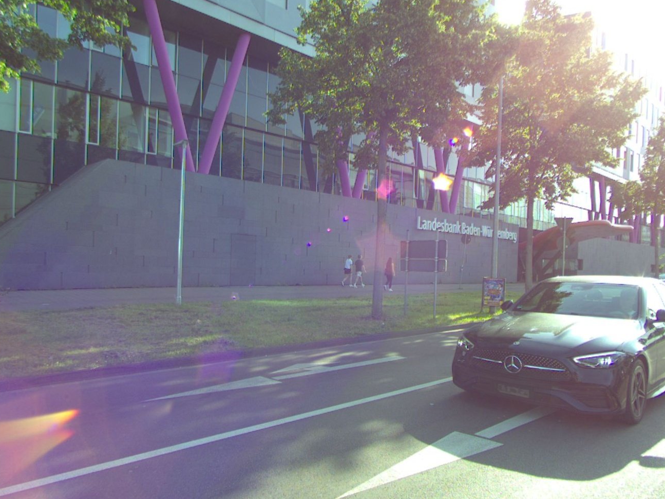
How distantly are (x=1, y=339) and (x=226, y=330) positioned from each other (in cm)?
414

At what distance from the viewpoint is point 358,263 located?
27736 millimetres

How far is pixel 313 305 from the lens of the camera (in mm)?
16462

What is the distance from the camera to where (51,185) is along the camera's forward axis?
20617 millimetres

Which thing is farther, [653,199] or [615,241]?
[615,241]

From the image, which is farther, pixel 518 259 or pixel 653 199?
pixel 518 259

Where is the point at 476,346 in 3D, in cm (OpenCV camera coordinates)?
(162, 107, 609)

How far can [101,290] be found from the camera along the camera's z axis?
17843mm

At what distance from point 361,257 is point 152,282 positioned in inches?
460

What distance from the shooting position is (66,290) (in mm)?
17165

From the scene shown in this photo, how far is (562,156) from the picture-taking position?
69.9ft

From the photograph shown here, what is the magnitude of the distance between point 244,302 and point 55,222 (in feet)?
26.1

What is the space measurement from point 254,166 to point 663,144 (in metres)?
26.8

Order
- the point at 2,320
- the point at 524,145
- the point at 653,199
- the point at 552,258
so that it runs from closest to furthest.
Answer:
1. the point at 2,320
2. the point at 524,145
3. the point at 653,199
4. the point at 552,258

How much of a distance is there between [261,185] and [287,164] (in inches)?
165

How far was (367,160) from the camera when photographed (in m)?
17.3

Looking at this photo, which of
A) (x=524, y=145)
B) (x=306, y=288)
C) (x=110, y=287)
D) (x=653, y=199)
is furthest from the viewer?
(x=653, y=199)

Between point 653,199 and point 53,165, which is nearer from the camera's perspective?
point 53,165

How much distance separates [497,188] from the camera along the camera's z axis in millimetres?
20943

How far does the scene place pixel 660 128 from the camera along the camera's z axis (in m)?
37.0

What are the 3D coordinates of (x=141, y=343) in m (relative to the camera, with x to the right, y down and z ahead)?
(-3.33, 1.57, 8.51)

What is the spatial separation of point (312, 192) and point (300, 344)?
18.6 metres

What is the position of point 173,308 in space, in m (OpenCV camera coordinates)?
(-4.32, 1.52, 13.37)
